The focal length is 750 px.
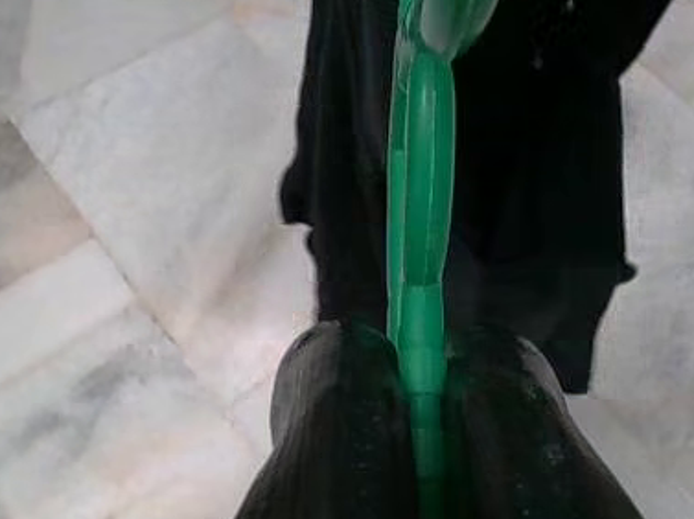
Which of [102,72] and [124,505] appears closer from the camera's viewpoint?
[124,505]

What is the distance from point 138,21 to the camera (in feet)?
3.217

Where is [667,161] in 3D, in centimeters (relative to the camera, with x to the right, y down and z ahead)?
(34.6, -10.5, 80.9)

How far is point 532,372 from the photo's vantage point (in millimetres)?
73

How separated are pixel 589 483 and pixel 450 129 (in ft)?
0.148

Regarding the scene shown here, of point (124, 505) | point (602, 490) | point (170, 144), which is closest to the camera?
point (602, 490)

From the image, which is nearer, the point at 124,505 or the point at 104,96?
the point at 124,505

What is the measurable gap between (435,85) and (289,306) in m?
0.738

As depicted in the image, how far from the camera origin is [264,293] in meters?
0.831

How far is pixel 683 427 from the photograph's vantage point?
0.686 meters

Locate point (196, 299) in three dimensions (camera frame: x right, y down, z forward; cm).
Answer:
(-17.0, 4.6, 84.3)

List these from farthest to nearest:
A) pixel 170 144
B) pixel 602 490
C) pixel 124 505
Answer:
pixel 170 144 → pixel 124 505 → pixel 602 490

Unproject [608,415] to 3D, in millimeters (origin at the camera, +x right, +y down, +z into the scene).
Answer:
(252, 151, 708)

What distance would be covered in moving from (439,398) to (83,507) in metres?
0.804

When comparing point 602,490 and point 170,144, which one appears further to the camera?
point 170,144

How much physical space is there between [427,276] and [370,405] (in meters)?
0.023

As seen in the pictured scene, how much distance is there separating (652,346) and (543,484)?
724mm

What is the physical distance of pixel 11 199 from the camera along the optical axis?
3.049 ft

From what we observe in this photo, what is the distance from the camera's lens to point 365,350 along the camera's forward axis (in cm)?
7.7

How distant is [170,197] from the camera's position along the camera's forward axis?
35.11 inches

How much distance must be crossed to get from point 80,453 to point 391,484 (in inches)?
32.43

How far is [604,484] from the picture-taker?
61 mm

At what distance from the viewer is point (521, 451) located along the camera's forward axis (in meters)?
0.063
